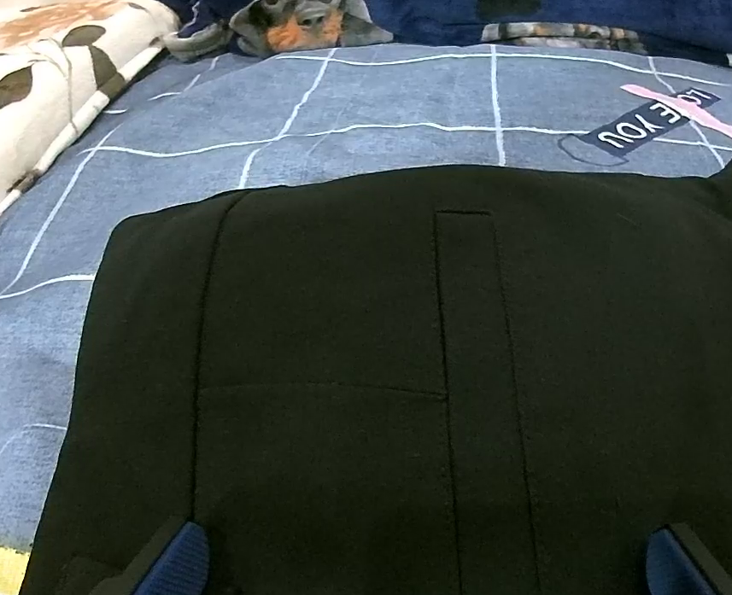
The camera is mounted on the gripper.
Could you estimate how far pixel column 458, row 490 is from the camera in cm? No need to be exact. 11 centimetres
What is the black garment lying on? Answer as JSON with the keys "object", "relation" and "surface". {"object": "black garment", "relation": "on", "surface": "blue sheet with white lines"}
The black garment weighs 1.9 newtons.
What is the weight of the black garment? The black garment weighs 1.9 newtons.
Measure how much further back the bed at column 338, row 110 is relative to the black pants at column 595, row 407. Give it in cm. No need to be exact. 20 centimetres
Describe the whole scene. A black piece of clothing with visible seams lies flat on a blue sheet with white grid lines. A cream fabric item with dark brown spots is at the top left, and dark blue fabric with a printed picture runs along the top. The two blue tips of a gripper show at the bottom edge.
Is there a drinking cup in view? No, there is no drinking cup in view.
